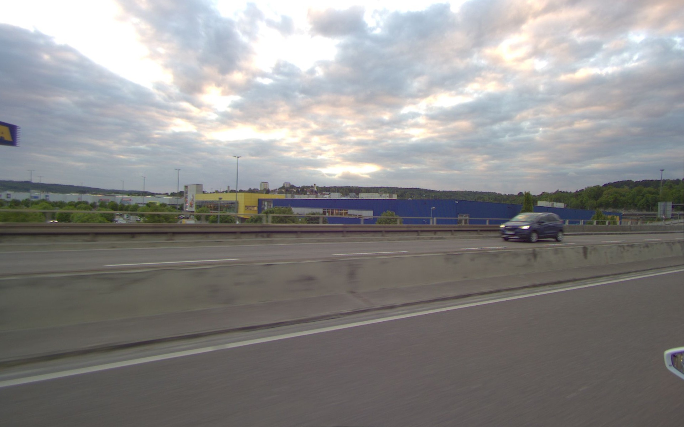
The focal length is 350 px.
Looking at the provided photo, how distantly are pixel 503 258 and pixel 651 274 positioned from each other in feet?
16.2

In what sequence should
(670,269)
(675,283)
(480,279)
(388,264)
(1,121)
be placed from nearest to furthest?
1. (388,264)
2. (480,279)
3. (675,283)
4. (670,269)
5. (1,121)

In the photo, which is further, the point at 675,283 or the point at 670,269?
the point at 670,269

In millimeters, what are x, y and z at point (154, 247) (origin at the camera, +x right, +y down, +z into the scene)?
(-6568, 1044, 12128)

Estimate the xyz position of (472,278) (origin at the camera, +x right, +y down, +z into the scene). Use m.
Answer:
(2.80, 1.31, 7.66)

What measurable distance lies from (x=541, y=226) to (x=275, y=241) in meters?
14.3

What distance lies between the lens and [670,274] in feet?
32.0

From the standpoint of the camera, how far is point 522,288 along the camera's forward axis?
7.45 m

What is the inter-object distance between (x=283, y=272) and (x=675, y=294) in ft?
26.3

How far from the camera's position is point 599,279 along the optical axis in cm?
875

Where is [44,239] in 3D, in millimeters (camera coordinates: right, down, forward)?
(-9630, 722, 11258)

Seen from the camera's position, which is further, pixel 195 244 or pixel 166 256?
pixel 195 244

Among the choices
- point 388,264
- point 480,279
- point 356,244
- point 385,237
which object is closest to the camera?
point 388,264

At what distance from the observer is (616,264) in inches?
426

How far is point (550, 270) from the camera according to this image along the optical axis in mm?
9140

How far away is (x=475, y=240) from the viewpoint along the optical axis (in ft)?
62.9

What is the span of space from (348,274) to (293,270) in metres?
1.01

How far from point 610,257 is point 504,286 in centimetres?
642

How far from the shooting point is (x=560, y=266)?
9.49 metres

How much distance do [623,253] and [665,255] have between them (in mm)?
3548

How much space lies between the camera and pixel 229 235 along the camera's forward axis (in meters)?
14.2

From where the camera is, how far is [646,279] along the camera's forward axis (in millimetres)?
8868

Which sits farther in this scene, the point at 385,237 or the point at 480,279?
the point at 385,237
